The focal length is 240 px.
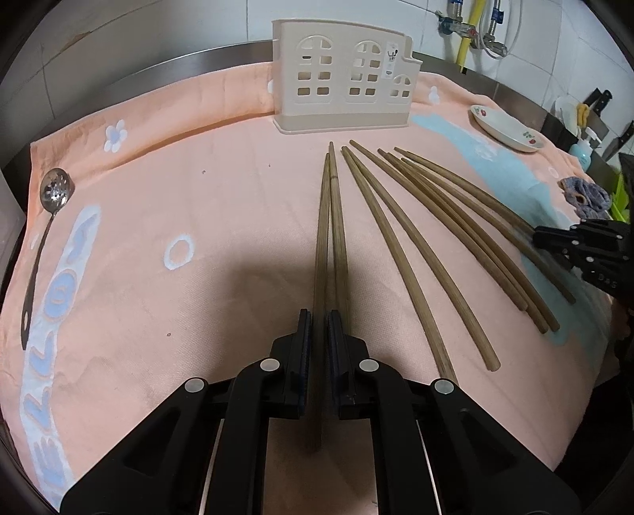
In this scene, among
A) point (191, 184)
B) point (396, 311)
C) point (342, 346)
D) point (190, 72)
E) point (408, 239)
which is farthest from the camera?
point (190, 72)

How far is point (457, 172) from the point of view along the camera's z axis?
0.780 ft

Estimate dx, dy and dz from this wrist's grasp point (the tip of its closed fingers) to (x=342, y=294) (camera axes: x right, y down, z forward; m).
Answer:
(0.013, -0.013, 0.007)

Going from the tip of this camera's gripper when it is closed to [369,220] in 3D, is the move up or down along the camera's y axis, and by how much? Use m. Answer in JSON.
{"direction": "up", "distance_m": 0.061}

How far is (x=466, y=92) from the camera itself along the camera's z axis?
376 mm

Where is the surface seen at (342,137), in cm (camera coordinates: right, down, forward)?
(2.7, -13.9, 26.2)

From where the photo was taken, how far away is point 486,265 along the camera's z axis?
0.15 m

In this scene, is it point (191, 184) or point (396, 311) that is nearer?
point (396, 311)

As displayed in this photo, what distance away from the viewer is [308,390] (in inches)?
4.08

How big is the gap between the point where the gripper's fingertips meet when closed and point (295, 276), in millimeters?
29

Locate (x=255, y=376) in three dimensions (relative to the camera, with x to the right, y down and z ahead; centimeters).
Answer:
(-2.1, 3.9, 7.2)

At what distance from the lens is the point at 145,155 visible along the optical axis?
9.41 inches

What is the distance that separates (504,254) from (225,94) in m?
0.36

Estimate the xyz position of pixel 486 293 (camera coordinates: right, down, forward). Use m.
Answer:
(0.116, 0.026, 0.140)

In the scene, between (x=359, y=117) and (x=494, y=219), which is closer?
(x=494, y=219)

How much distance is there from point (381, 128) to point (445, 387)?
0.32 meters

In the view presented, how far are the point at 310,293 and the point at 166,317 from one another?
0.288 feet

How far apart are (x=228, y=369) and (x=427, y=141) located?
0.34 m

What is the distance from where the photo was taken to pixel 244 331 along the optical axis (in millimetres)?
120

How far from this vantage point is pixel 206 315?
0.12 metres

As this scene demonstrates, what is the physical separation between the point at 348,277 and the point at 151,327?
12.3cm

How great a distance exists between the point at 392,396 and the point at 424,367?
0.201 feet

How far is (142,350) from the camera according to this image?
10.5 cm

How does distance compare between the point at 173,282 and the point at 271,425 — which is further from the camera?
the point at 173,282

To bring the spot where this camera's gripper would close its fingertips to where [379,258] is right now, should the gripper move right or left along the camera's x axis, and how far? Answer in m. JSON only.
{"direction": "right", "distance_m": 0.039}

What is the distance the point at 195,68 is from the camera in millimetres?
218

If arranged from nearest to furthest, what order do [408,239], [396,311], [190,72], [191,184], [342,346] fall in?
[342,346]
[396,311]
[408,239]
[191,184]
[190,72]
